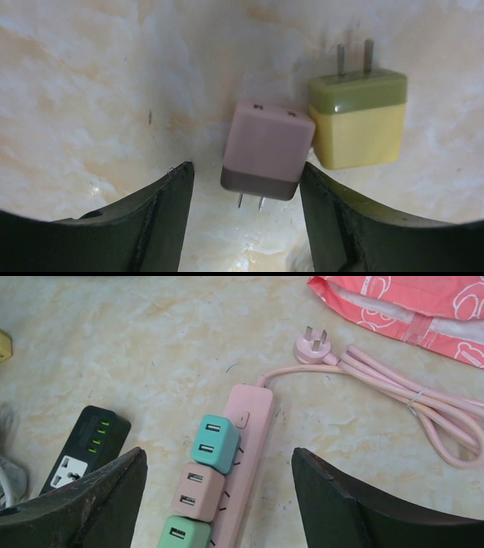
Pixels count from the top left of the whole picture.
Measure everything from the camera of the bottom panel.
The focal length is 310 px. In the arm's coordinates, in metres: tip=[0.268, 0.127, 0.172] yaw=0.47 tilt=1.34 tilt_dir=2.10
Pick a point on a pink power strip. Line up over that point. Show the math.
Pink power strip: at (252, 416)
Where the gripper would land: (264, 506)
Error right in the image ≈ -0.004 m
Error up in the image ≈ 0.080 m
Image right, in the arm's axes = (cos(yaw), sin(yaw)) = (cos(0.47), sin(0.47)) = (0.892, 0.453)
Image up, in the arm's axes = (-sin(yaw), cos(yaw)) = (-0.453, 0.892)
Move = error right · image right + error up · image up = -0.004 · (0.892, 0.453) + 0.080 · (-0.453, 0.892) = (-0.040, 0.070) m
Goal = tip + move = (0.268, 0.127) + (-0.040, 0.070) = (0.228, 0.197) m
Length of the move = √((-0.040)² + 0.070²) = 0.081 m
Lined up before moving (within 0.02 m)? 0.081 ≥ 0.02, so no
